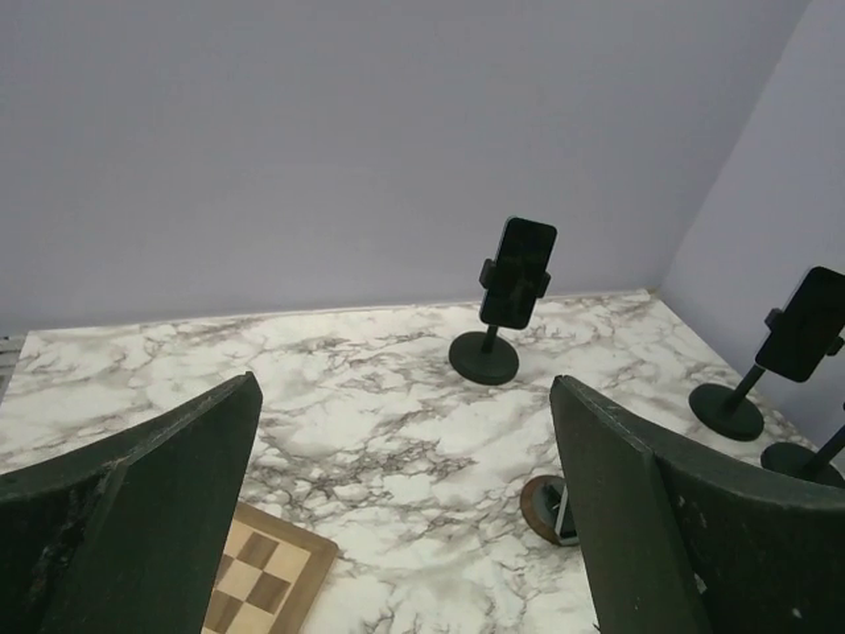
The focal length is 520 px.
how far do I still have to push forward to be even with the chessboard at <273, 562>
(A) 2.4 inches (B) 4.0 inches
A
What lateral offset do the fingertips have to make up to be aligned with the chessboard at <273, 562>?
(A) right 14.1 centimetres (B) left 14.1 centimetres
B
